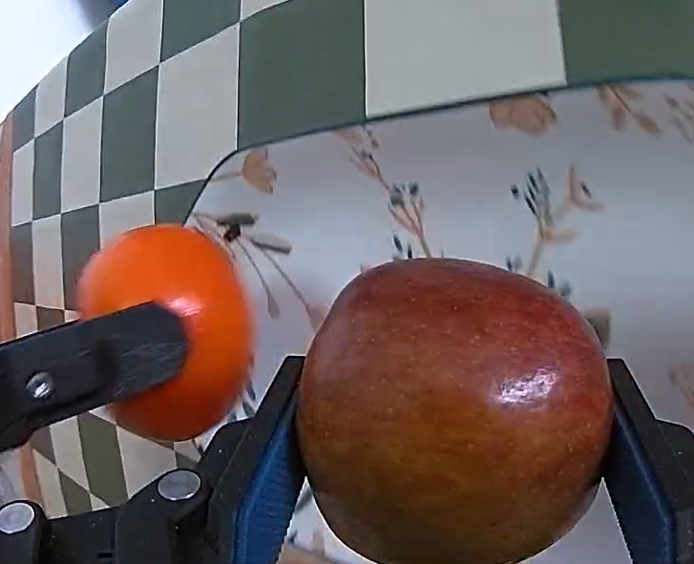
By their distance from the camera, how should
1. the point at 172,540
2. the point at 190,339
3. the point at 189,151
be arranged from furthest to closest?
the point at 189,151
the point at 190,339
the point at 172,540

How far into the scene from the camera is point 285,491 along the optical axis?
0.324 feet

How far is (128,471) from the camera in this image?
381 millimetres

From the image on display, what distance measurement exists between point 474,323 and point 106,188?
340 millimetres

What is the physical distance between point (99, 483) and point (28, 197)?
26.4 cm

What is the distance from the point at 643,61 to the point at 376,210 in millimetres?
103

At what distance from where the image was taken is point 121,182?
0.355 metres

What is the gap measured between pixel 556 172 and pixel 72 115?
1.290ft

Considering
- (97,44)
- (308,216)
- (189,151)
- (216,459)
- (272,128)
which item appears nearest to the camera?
(216,459)

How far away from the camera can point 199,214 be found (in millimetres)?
250

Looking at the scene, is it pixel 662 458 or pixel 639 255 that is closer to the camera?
pixel 662 458

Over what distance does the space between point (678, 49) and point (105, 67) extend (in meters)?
0.369

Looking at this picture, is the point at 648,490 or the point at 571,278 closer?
the point at 648,490

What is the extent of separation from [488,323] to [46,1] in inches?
43.49

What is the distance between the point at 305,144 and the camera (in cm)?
20.4

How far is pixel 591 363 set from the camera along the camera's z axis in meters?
0.093

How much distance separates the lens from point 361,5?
0.219m

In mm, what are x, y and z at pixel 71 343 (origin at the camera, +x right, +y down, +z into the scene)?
(-60, 14, 117)

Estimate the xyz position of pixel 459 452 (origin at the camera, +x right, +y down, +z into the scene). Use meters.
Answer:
(0.016, 0.026, 0.085)

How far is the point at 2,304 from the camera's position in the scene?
57.0 cm

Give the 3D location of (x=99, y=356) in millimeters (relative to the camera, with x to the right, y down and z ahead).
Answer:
(-54, 17, 119)

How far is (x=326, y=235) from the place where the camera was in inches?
8.84
